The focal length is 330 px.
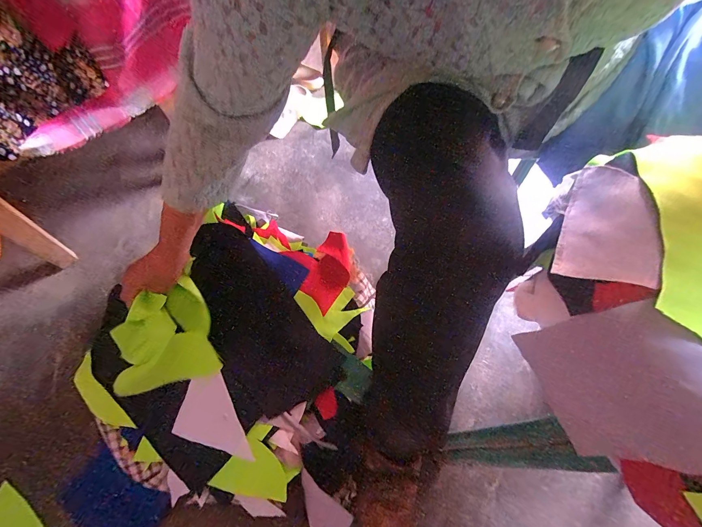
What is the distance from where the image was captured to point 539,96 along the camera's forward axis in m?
0.332

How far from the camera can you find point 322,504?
465 mm

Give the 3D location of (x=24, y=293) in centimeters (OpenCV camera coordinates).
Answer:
(-65.2, 6.0, 65.1)

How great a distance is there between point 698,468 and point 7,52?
76.3 cm

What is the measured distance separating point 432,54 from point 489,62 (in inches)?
1.88

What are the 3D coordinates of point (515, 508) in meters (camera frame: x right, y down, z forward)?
(0.265, 0.394, 0.524)

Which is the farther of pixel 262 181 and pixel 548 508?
pixel 262 181

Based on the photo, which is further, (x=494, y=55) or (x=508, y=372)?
(x=508, y=372)

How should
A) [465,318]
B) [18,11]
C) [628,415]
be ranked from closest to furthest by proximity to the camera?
[628,415] < [465,318] < [18,11]

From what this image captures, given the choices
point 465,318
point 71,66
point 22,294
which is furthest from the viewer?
point 22,294

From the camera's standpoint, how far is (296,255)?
604 millimetres

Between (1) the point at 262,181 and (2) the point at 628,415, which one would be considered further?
(1) the point at 262,181

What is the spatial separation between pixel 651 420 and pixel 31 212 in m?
0.963

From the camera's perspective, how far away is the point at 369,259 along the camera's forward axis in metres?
0.726

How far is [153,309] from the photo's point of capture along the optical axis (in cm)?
47.0

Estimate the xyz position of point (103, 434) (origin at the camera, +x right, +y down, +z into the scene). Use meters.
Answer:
(-0.384, 0.266, 0.506)

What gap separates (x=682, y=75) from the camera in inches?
13.68

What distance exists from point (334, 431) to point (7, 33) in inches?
26.28

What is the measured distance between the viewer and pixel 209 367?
488 millimetres

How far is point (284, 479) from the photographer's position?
17.52 inches

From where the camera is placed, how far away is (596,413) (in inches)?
9.18

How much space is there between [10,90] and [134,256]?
358 mm

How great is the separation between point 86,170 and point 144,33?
0.406 metres
